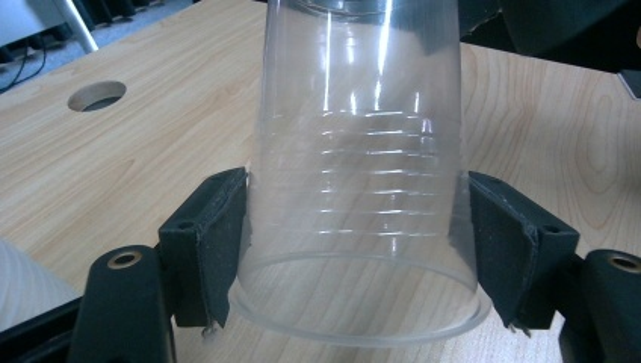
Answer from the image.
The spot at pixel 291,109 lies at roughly 13.7 cm from the camera.
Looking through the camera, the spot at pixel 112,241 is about 19.2 cm away.
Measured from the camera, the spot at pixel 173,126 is 26.4 cm away.
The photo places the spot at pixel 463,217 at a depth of 9.9 cm.
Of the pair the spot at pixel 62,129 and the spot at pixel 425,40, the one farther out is the spot at pixel 62,129.
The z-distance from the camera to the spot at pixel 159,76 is 31.9 cm.
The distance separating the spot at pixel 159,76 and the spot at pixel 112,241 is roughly 19.1 cm.
